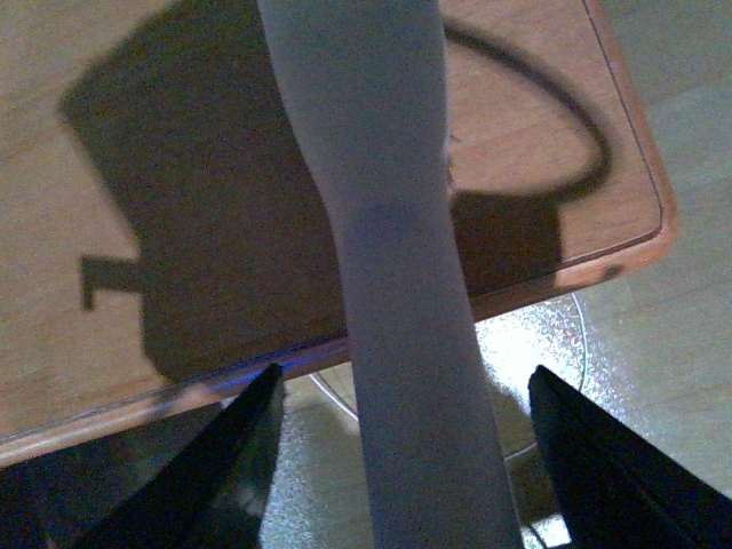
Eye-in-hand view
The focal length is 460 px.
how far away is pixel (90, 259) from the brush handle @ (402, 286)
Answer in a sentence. They're about 128 millimeters apart.
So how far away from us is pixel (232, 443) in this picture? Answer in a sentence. The depth is 75 millimeters.
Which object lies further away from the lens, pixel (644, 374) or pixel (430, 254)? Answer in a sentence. I'd go with pixel (644, 374).
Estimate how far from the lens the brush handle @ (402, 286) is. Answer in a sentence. That's 84 millimeters.
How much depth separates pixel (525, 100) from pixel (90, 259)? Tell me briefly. Approximately 28 millimeters.
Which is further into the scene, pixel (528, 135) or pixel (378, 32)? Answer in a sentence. The farther one is pixel (528, 135).
